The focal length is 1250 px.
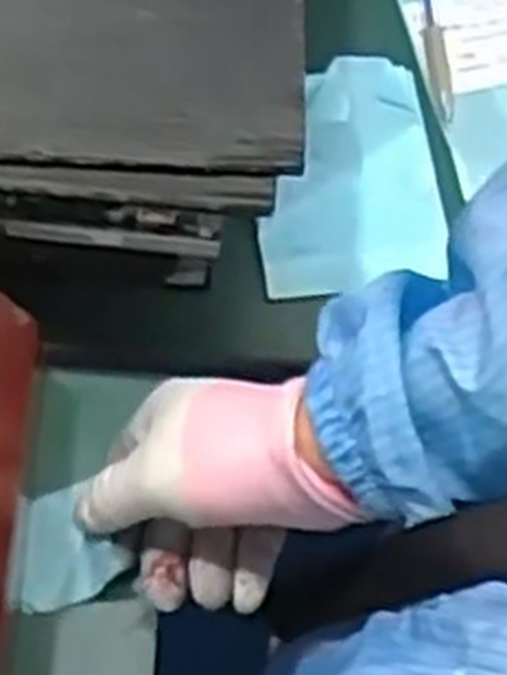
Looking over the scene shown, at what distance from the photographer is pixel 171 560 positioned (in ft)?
1.72

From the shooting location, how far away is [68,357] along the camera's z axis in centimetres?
58.7

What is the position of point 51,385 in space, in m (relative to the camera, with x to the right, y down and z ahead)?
(-0.093, 0.022, 0.575)

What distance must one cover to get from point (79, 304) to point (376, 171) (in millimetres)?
164

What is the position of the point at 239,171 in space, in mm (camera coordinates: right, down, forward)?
(-5, -64, 477)

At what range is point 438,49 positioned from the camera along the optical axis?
659 millimetres

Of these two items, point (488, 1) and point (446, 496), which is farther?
point (488, 1)

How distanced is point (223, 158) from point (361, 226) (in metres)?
0.16

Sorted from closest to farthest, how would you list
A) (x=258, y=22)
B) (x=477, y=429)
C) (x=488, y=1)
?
(x=477, y=429), (x=258, y=22), (x=488, y=1)

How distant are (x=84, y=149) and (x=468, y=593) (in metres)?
0.21

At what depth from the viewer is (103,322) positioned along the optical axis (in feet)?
1.94

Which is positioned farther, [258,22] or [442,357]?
[258,22]

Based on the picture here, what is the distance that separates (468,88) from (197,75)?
0.21 meters

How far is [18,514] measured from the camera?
550mm

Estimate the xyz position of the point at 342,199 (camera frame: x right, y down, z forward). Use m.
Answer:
(0.044, -0.069, 0.623)

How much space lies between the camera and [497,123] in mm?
646

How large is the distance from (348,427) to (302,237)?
19.0 centimetres

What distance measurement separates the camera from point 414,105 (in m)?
0.64

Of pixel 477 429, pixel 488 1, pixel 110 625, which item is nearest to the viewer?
pixel 477 429

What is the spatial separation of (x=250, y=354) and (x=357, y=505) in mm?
158

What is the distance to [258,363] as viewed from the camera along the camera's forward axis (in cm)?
60.6

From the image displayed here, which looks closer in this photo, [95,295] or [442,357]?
[442,357]

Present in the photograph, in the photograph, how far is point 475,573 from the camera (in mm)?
424
